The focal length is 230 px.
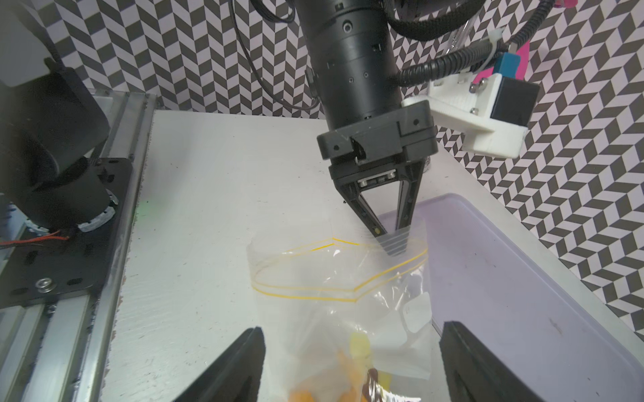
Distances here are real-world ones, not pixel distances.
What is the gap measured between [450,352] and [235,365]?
0.248 ft

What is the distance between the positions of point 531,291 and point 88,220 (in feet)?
2.092

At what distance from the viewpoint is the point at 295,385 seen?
21.7cm

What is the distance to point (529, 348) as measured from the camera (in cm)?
31.0

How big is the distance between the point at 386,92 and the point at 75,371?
1.034ft

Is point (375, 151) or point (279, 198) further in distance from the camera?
point (279, 198)

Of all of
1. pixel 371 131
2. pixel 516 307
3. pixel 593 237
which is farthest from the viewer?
pixel 593 237

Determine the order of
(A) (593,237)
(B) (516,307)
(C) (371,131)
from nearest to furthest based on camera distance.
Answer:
1. (C) (371,131)
2. (B) (516,307)
3. (A) (593,237)

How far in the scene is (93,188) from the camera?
0.808 ft

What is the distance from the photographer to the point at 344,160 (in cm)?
16.2

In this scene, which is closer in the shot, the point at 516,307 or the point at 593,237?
the point at 516,307

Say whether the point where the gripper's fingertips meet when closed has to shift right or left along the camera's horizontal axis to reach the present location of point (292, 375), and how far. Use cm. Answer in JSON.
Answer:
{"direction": "left", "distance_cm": 4.6}

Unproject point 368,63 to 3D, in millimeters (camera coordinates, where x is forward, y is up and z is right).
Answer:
(145, 87, 23)

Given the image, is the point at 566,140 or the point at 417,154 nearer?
the point at 417,154

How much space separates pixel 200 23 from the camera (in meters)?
0.427

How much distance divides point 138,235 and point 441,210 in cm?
50.7

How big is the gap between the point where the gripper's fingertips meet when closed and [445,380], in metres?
0.242

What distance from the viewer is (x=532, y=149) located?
0.510 m

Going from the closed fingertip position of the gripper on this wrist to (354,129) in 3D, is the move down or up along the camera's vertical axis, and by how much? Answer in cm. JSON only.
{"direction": "up", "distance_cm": 9.5}

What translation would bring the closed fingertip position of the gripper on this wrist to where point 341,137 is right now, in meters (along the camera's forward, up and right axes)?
(0.043, 0.091, 0.000)

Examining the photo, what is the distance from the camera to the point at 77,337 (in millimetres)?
196

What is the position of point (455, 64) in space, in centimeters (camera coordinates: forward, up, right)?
(14.3, 8.4, 7.7)

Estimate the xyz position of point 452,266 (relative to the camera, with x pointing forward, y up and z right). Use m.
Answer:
(0.375, -0.091, 0.198)

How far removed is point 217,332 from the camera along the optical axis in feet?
0.742

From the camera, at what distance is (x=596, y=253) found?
1.377 ft

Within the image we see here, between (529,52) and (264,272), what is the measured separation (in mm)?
666

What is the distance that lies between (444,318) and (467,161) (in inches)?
18.95
